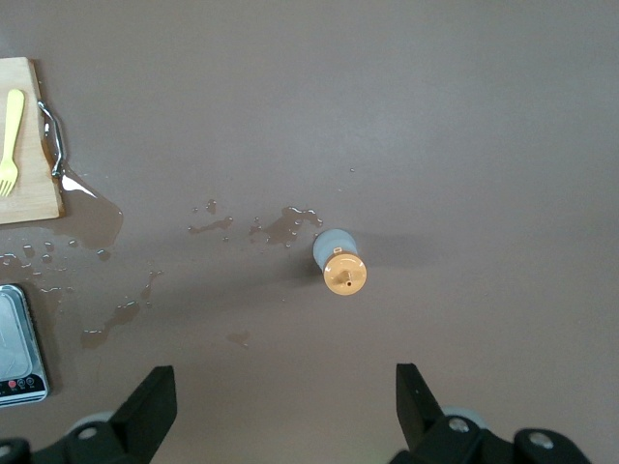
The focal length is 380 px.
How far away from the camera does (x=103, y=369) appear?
639mm

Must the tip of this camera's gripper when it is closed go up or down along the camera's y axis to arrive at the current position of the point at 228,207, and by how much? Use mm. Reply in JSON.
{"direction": "up", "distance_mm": 102}

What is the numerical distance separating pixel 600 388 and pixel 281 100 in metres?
0.754

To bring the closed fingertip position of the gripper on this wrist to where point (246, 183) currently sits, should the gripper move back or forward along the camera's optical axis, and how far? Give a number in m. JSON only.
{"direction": "forward", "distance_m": 0.436}

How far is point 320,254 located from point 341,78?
10.85 inches

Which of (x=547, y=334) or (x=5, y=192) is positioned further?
(x=547, y=334)

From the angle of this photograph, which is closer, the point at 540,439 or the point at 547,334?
the point at 540,439

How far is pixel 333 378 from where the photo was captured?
65.4cm

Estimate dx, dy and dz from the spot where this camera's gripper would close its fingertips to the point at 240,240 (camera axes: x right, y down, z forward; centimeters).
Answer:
(-10.6, -4.9, 44.9)

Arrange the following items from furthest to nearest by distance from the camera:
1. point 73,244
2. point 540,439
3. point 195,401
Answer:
1. point 195,401
2. point 73,244
3. point 540,439

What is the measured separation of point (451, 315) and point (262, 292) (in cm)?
32.5

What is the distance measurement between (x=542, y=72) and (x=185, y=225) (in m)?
0.619

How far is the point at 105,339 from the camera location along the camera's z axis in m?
0.631

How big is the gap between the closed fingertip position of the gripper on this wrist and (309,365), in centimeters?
51.4

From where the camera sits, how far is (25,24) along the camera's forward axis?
0.554 meters

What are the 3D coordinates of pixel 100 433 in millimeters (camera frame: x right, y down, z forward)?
(-59, 56, 104)

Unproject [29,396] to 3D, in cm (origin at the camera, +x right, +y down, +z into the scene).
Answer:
(-46.9, 27.2, 61.6)

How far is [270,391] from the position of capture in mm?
654

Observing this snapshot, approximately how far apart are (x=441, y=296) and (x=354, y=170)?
0.261 metres

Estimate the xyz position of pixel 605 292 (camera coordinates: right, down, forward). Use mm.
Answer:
(511, 102, 644)

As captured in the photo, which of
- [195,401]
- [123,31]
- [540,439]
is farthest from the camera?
[195,401]

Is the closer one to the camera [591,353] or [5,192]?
[5,192]

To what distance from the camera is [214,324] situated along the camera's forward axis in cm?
63.2

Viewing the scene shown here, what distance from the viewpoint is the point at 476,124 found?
1.953 feet

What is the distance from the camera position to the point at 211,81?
57.5 cm

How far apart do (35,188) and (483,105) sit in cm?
71.3

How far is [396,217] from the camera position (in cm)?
61.4
